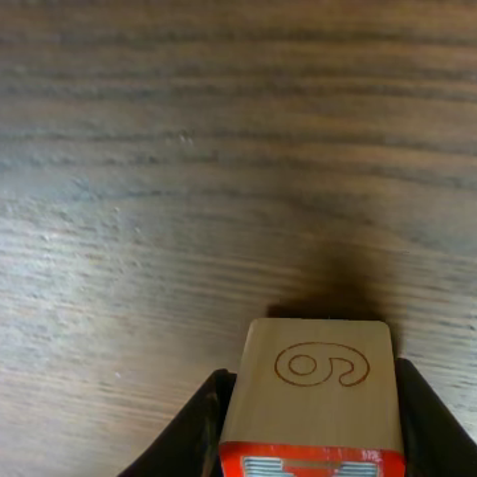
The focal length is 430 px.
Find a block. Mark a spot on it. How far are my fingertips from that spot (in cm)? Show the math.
Where the fingertips would meet: pixel (297, 391), depth ≈ 9.5 cm
Block: pixel (310, 423), depth ≈ 7.3 cm
Forward = object depth - fingertip depth = 7.3 - 9.5 = -2.2 cm
Right of the fingertips ≈ 0.2 cm
Down from the fingertips ≈ -0.2 cm
Distance = √(forward² + right² + down²) = √((-2.2)² + 0.2² + (-0.2)²) = 2.2 cm
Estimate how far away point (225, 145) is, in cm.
8.1
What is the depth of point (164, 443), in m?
0.064
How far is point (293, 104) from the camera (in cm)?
7.5
